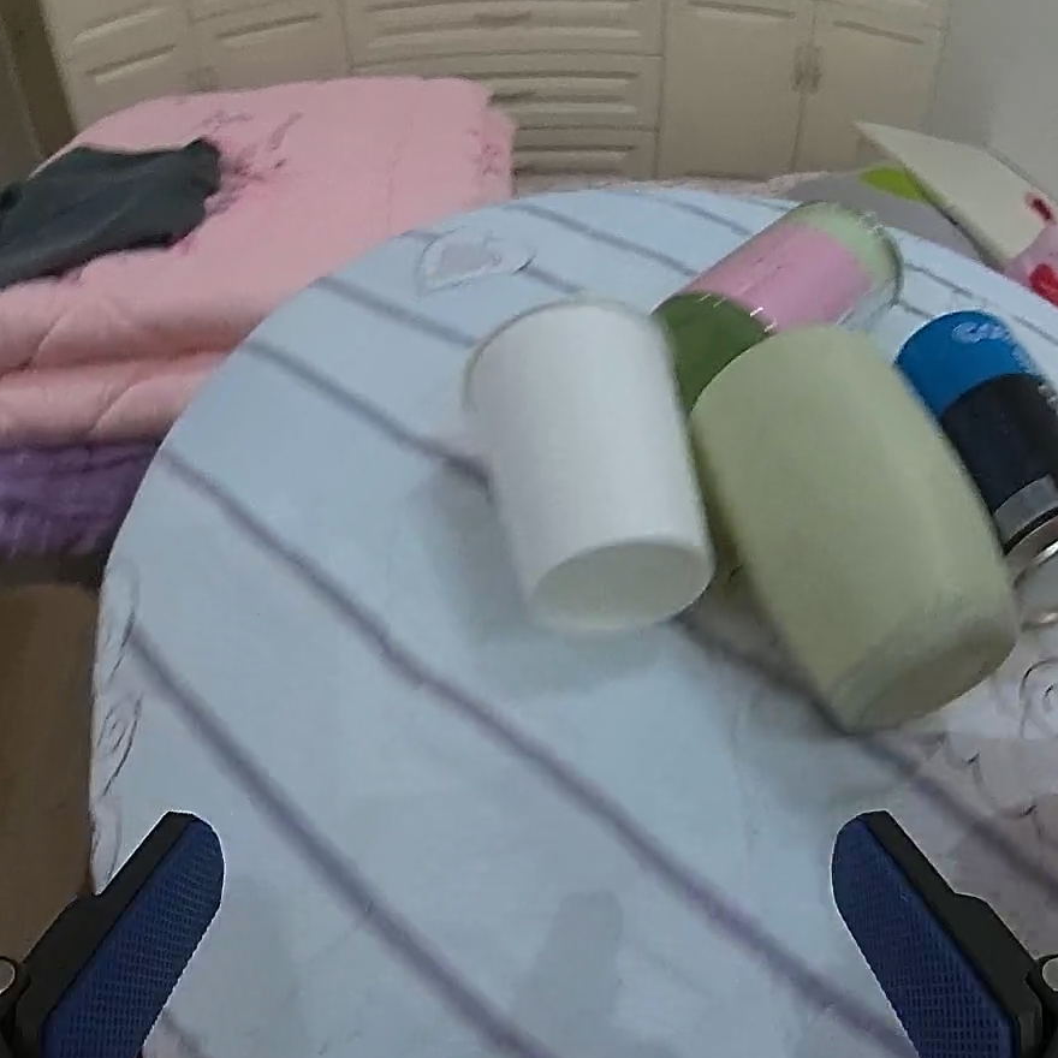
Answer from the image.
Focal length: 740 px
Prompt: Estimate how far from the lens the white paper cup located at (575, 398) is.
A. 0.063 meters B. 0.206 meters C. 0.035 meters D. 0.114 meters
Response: B

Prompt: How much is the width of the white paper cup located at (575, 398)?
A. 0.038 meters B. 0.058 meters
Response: B

